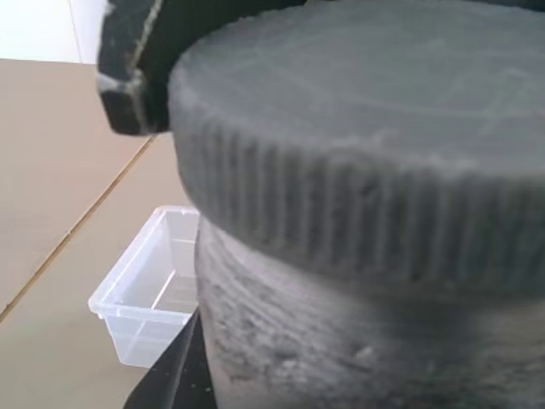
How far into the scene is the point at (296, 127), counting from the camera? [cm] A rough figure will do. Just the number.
5

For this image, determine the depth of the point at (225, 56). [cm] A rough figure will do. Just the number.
7

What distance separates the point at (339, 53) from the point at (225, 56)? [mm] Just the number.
14

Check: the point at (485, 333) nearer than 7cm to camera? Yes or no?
yes

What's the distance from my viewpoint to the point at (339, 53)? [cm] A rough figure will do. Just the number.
7

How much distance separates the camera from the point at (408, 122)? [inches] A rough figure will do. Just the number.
2

